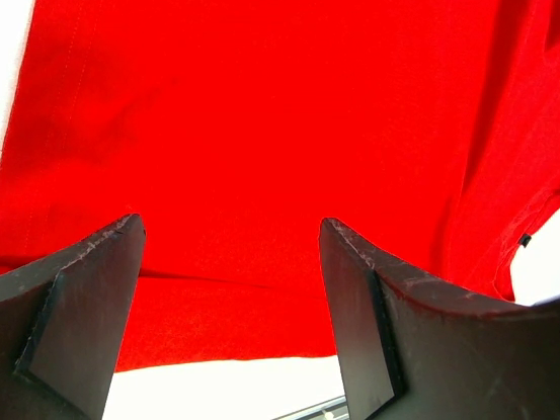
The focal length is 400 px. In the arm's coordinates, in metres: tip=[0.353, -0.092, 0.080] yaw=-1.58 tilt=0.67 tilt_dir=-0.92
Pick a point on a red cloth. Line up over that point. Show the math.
Red cloth: pixel (261, 96)
Spot straight below the gripper: (164, 162)
Error right in the image: about 0.055 m
Error up in the image: about 0.026 m
Image right, in the arm's axes = (cos(yaw), sin(yaw)) = (cos(-1.58), sin(-1.58)) = (-0.009, -1.000)
Image up, in the arm's axes = (-sin(yaw), cos(yaw)) = (1.000, -0.009)
Move = error right * image right + error up * image up = 0.055 * (-0.009, -1.000) + 0.026 * (1.000, -0.009) = (0.026, -0.055) m
Goal = tip + move = (0.353, -0.092) + (0.026, -0.055) = (0.379, -0.147) m
Length of the move = sqrt(0.026^2 + (-0.055)^2) = 0.061 m
Lined up already (within 0.02 m)? 0.061 >= 0.02, so no
